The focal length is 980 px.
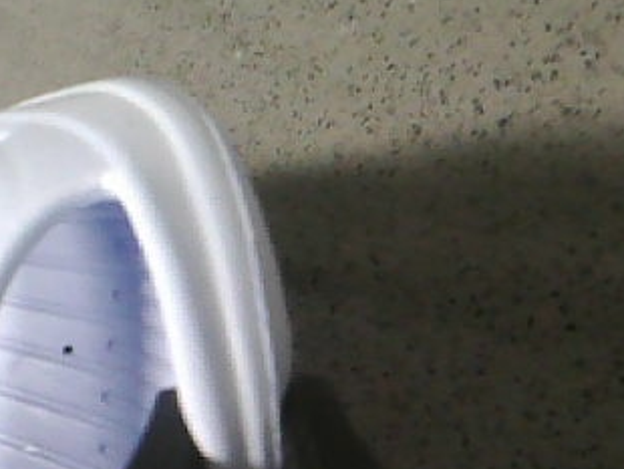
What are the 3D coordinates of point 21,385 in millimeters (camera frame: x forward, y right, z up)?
(169, -50, -26)

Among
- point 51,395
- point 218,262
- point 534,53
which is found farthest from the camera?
point 534,53

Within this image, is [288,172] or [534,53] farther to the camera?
[288,172]

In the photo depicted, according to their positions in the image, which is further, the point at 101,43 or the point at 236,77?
the point at 101,43

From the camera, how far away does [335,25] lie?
12.73 inches

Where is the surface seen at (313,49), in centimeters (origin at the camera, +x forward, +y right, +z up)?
(32.8, 0.0, 6.2)

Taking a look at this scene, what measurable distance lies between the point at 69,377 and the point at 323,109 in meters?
0.170

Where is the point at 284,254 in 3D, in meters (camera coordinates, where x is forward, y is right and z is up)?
(0.303, -0.008, -0.006)

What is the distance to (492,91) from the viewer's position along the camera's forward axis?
0.261 meters

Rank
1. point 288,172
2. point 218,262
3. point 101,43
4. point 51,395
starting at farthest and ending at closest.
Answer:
point 101,43, point 288,172, point 51,395, point 218,262

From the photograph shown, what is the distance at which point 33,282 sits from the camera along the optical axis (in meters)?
0.171

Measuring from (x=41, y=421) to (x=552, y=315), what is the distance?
0.117m

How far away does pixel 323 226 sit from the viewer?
294 mm

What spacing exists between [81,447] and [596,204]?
12.8 centimetres

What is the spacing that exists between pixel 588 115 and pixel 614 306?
0.048m

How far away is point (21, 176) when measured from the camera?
0.405 feet

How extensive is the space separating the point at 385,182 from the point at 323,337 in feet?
0.154

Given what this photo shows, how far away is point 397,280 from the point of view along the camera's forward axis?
0.263 meters

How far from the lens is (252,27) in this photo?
1.188 ft

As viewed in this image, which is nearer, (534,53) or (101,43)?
(534,53)

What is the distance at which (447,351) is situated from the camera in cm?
24.4

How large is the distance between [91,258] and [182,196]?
45mm

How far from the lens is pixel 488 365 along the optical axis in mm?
233
